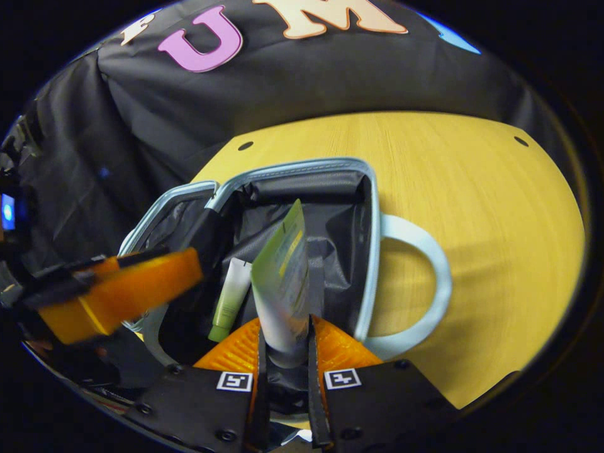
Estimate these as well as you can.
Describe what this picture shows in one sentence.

A robot gripper with orange fingers holds a green and white item over an open light blue case with a black lining, which sits on a yellowish table.

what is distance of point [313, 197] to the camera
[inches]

11.6 inches, roughly.

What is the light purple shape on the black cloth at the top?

A letter U

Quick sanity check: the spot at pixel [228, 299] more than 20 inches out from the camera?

No.

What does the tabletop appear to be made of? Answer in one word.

Wood

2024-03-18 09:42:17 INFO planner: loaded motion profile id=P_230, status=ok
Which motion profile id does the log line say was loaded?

The log line says the loaded motion profile id was P_230.

